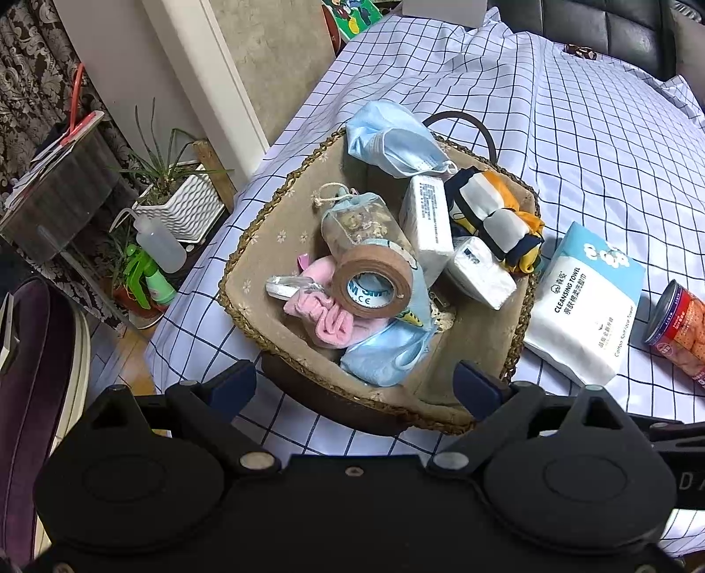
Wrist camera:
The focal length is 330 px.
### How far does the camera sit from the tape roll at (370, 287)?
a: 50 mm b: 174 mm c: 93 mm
b

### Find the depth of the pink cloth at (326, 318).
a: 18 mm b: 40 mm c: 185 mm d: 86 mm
c

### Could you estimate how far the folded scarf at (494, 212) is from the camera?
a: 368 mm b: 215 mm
b

